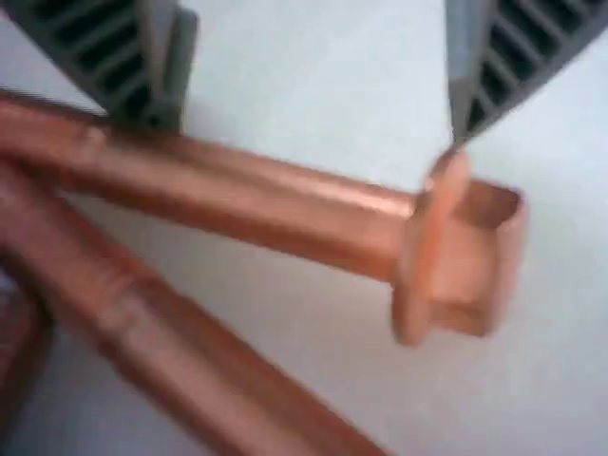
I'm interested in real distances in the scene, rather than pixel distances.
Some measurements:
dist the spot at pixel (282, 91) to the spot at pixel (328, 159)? 2.4 cm
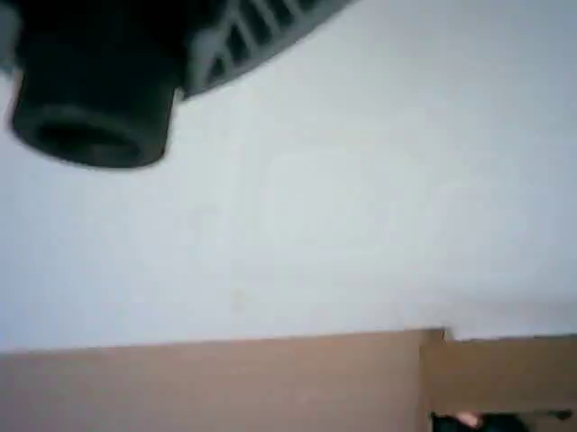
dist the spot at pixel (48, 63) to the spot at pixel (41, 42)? 0.4 cm
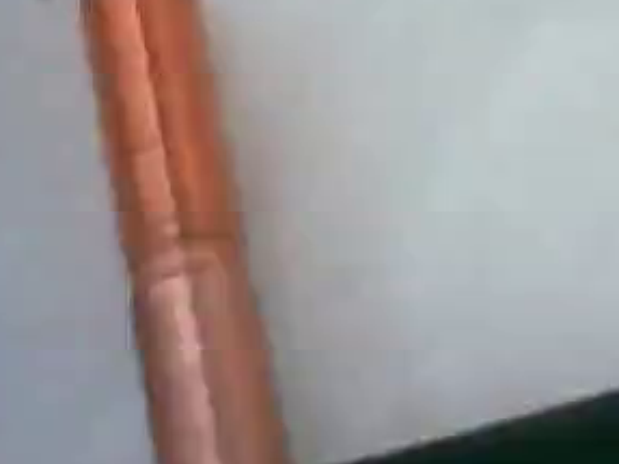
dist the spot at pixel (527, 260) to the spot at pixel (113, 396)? 8.8 cm
